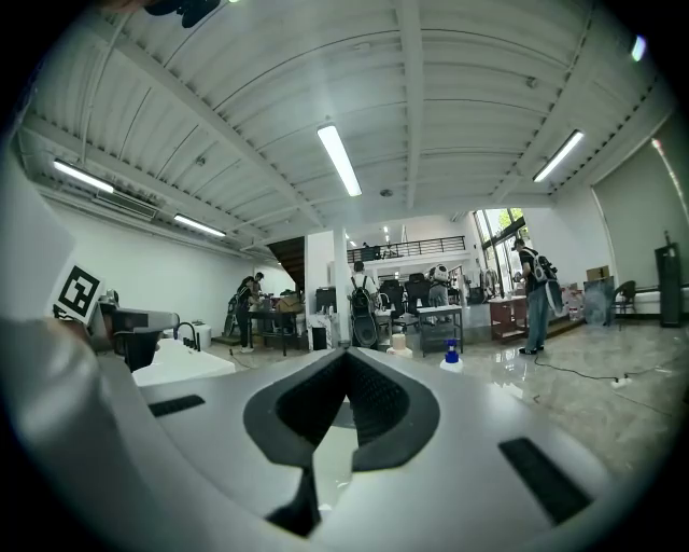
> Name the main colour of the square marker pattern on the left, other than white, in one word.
Black
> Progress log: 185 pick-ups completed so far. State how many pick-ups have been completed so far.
185 pick-ups
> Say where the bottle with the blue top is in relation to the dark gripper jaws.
The bottle with the blue top is beyond the jaws, to their right.
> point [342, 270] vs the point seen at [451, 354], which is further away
point [342, 270]
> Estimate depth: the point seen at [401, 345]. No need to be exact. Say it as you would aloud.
thirty-six centimetres
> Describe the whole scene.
A wide fisheye view shows a large, white-walled room with a ribbed ceiling and long bright lights. Several people wearing backpack-like gear stand around tables and equipment in the background. A grey gripper with dark jaws fills the foreground.
